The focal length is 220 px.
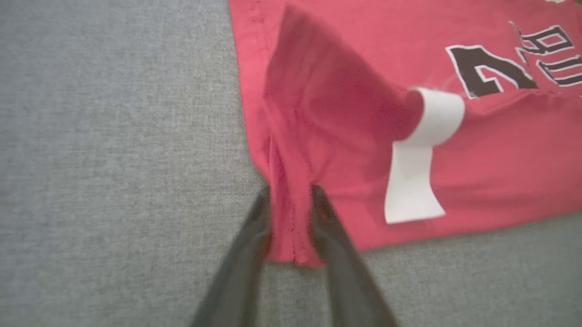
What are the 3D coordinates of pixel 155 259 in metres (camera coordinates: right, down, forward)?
(-0.053, 0.034, 0.085)

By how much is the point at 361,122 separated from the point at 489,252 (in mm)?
99

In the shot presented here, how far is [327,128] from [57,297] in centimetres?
12.7

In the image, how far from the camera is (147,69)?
0.354 ft

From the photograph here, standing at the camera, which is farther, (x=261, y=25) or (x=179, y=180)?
(x=261, y=25)

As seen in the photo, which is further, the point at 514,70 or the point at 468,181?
the point at 514,70

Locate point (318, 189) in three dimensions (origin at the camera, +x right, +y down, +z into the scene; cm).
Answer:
(1.2, 0.7, 9.6)

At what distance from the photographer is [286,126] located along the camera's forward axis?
101 millimetres

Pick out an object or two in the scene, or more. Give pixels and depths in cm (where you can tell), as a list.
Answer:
- bunched red hem (291,218)
- white label (416,181): 11.1 cm

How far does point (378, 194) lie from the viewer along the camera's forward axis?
10.9 cm

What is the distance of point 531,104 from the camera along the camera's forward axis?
13.7cm

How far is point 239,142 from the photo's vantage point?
0.10m

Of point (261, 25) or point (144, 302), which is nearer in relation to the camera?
point (144, 302)

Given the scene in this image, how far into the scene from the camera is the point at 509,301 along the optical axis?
4.36 inches

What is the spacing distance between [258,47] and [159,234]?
0.10 meters

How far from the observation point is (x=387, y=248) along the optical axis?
105 millimetres

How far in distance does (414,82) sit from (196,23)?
0.13 m

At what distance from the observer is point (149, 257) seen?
0.09 m
